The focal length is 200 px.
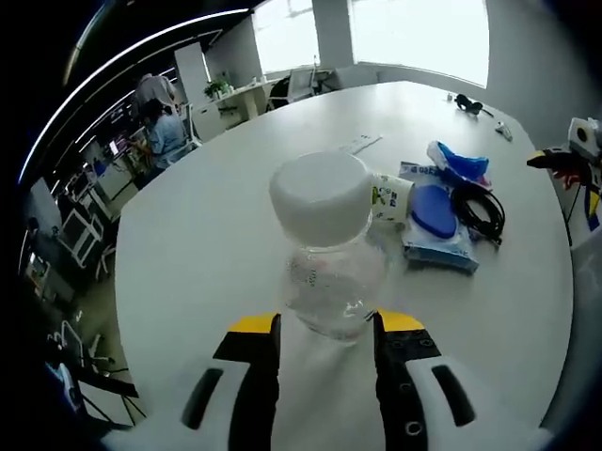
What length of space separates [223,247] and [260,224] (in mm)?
69

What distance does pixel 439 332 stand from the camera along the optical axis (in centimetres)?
16.4

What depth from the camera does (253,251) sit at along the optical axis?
0.880 ft

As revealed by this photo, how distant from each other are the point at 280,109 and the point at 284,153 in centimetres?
53.1

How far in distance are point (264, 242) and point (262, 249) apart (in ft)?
0.037

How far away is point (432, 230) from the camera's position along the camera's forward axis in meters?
0.240

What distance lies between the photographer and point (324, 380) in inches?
6.04

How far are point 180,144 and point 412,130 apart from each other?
1900 mm

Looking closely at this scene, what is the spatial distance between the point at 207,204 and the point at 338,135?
14.37 inches

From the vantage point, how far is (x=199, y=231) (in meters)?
0.312

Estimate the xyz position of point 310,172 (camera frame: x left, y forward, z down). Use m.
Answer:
(0.004, 0.077, -0.024)

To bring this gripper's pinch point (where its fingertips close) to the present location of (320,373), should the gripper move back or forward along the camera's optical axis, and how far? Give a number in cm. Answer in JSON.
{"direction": "forward", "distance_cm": 3.4}

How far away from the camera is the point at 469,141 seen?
43.9 centimetres

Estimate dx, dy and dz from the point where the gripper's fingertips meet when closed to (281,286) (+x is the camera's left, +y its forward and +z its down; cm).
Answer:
(4.4, 10.4, 1.5)

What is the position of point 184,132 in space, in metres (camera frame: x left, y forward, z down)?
(1.306, 1.406, -0.945)

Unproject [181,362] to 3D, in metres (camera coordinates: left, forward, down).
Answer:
(0.178, 0.164, 0.167)

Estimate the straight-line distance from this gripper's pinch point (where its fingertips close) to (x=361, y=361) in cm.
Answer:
9.5

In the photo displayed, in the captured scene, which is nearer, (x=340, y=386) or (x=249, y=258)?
(x=340, y=386)

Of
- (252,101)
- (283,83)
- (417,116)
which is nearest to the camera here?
(417,116)

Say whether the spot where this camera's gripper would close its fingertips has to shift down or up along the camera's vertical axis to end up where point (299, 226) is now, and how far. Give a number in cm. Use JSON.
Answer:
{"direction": "up", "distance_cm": 5.2}

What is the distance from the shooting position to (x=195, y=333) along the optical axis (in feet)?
0.630

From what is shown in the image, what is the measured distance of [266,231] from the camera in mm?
289

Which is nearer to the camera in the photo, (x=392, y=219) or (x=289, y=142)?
(x=392, y=219)

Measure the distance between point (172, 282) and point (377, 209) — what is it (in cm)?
32.3

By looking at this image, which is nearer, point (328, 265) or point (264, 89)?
point (328, 265)

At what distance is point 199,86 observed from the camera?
3.356 meters

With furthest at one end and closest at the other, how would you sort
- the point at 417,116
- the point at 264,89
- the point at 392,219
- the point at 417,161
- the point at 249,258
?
1. the point at 264,89
2. the point at 417,116
3. the point at 417,161
4. the point at 249,258
5. the point at 392,219
